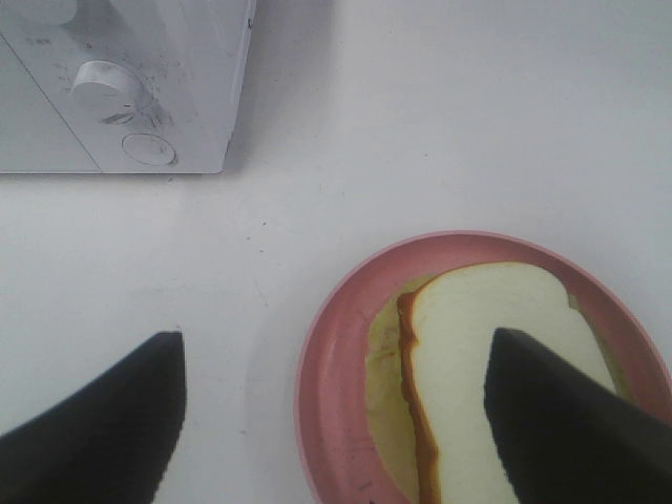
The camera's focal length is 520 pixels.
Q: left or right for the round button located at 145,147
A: Left.
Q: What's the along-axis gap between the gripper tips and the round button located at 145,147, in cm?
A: Approximately 26.8 cm.
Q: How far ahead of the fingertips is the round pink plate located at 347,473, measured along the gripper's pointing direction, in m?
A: Approximately 0.132 m.
